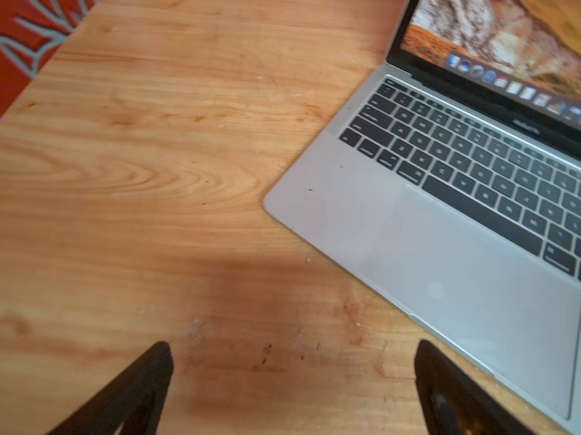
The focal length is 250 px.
> how much further forward from the jaw tips to the slim silver-grey laptop located at (463, 188)
Use millimeters. Use a full sentence.
The forward offset of the slim silver-grey laptop located at (463, 188) from the gripper's fingertips along the tool axis is 131 millimeters.
> Is the slim silver-grey laptop located at (463, 188) to the gripper's left or to its right? Use a full sentence.
Relative to the end effector, the slim silver-grey laptop located at (463, 188) falls on the right.
> Vertically, in the tool's frame, how far is it from the tool tip's line to the slim silver-grey laptop located at (463, 188), in millimeters? Use a full sentence.
The vertical component of the slim silver-grey laptop located at (463, 188)'s offset from the gripper axis, in the wrist image, is 13 millimeters up.
